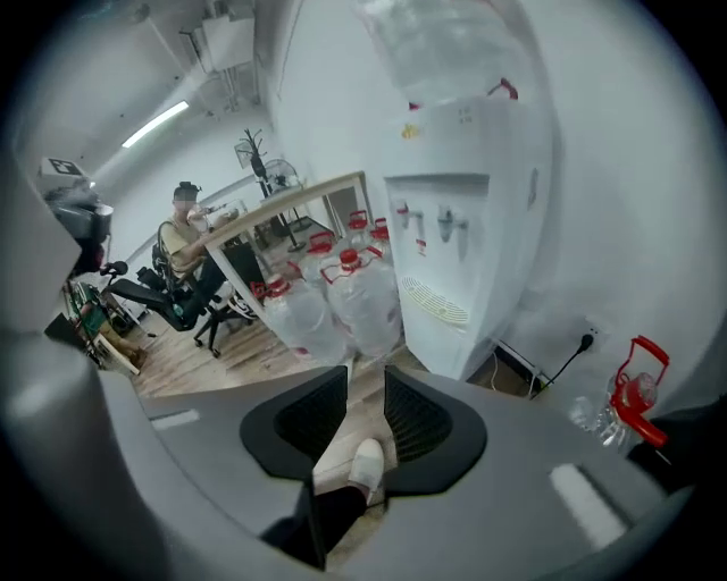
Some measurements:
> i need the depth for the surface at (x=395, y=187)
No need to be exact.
34cm
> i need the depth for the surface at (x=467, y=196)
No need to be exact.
22cm
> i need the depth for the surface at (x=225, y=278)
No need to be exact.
110cm
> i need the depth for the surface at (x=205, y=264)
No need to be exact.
99cm
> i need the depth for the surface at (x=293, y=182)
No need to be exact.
101cm
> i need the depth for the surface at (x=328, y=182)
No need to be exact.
87cm
